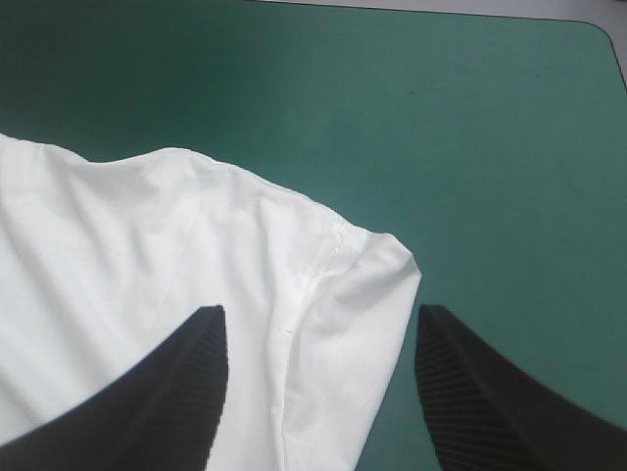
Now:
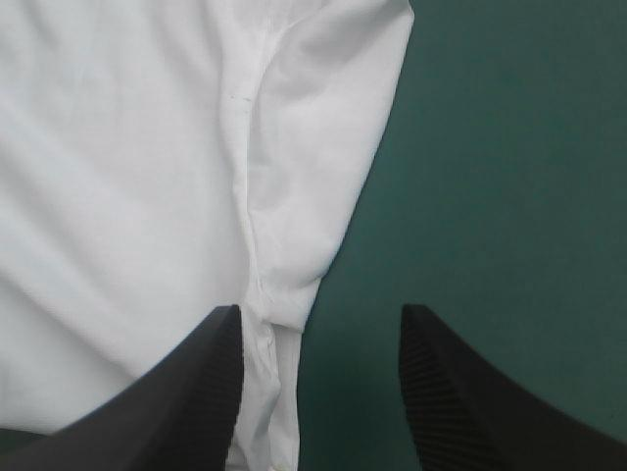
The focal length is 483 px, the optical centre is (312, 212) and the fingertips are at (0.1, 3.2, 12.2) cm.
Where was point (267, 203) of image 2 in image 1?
[298, 426]
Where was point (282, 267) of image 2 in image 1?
out of view
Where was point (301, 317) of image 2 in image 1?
out of view
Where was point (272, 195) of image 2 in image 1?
[302, 419]
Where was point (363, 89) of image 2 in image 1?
[380, 332]
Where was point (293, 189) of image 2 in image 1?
[320, 415]
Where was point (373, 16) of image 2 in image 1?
[390, 277]
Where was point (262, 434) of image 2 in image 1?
out of view
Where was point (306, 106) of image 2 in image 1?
[334, 343]
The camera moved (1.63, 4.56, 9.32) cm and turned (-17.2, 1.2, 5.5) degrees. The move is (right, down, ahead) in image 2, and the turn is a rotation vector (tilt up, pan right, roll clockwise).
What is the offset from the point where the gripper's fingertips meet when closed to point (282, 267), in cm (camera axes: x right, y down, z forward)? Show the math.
Same point in image 1: out of view, so can't triangulate
Depth by eye ≈ 23.7 cm
Right of the camera = (x − centre x) × depth / focal length = (282 − 312) × 23.7 / 483 = -1.5 cm
Down from the camera = (y − centre y) × depth / focal length = (267 − 212) × 23.7 / 483 = 2.7 cm
Offset = (right, down, depth) − fingertips = (-1.5, 2.7, 23.7) − (0.1, 3.2, 12.2) = (-1.6, -0.5, 11.5) cm
If I closed now, would that point be between the fingertips? no
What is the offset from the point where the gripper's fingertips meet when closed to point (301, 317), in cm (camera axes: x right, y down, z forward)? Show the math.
Same point in image 1: out of view, so can't triangulate
Depth by eye ≈ 23.7 cm
Right of the camera = (x − centre x) × depth / focal length = (301 − 312) × 23.7 / 483 = -0.5 cm
Down from the camera = (y − centre y) × depth / focal length = (317 − 212) × 23.7 / 483 = 5.2 cm
Offset = (right, down, depth) − fingertips = (-0.5, 5.2, 23.7) − (0.1, 3.2, 12.2) = (-0.6, 2.0, 11.5) cm
If I closed now, would that point be between the fingertips? no
